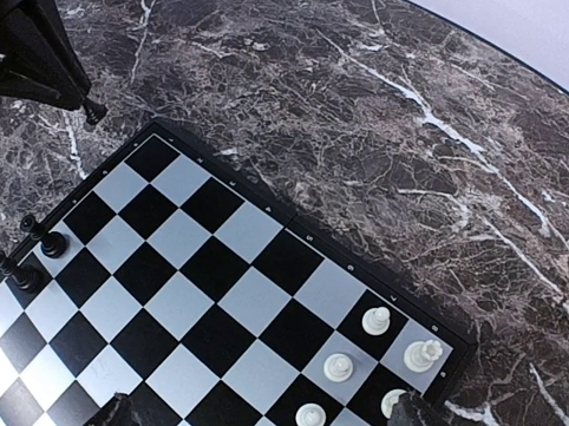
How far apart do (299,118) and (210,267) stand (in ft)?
0.473

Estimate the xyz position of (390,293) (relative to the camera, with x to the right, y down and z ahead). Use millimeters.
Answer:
(63, 48, 234)

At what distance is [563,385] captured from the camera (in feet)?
0.699

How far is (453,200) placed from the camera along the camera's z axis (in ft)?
0.921

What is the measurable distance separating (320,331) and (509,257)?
0.148 metres

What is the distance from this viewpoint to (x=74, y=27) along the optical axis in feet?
1.312

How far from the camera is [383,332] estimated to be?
222mm

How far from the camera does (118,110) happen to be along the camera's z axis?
12.98 inches

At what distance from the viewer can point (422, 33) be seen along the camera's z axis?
0.372 meters

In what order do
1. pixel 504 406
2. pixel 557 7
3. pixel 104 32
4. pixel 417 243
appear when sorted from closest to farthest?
pixel 504 406 → pixel 417 243 → pixel 557 7 → pixel 104 32

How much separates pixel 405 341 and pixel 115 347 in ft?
0.561

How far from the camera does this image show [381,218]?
0.275 meters

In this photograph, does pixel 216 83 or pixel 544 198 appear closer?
pixel 544 198

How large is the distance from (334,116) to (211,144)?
0.101m

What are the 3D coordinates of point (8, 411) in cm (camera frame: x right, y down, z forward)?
(-17.4, 12.8, 19.5)

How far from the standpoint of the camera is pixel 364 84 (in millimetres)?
337

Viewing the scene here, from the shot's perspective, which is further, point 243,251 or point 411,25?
point 411,25
